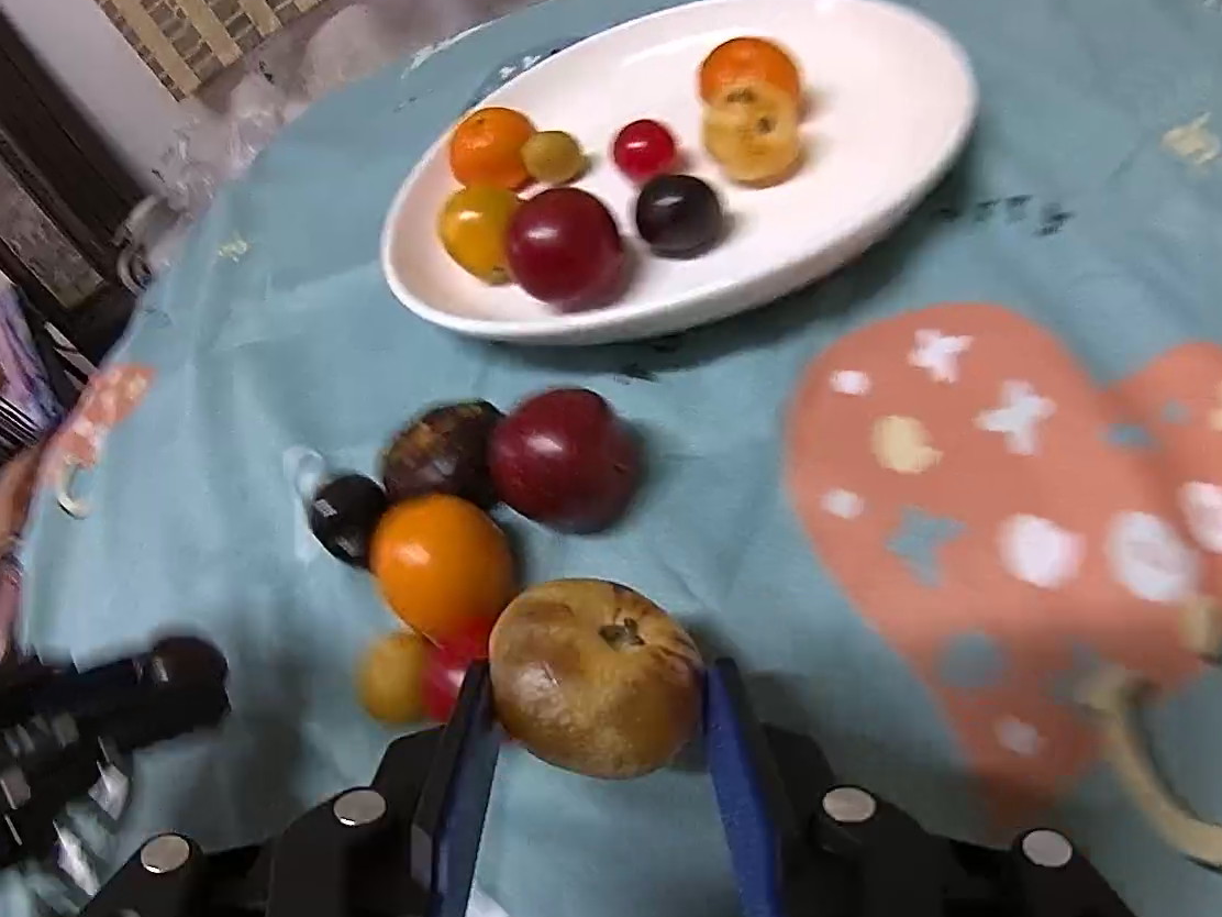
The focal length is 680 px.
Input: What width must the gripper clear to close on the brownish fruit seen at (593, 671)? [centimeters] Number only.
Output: 3.6
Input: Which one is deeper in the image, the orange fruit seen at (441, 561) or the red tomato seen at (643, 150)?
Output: red tomato
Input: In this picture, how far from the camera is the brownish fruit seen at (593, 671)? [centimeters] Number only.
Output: 10.9
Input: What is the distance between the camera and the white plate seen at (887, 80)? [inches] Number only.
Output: 8.7
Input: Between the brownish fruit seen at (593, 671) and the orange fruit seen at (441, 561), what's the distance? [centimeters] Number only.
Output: 7.7
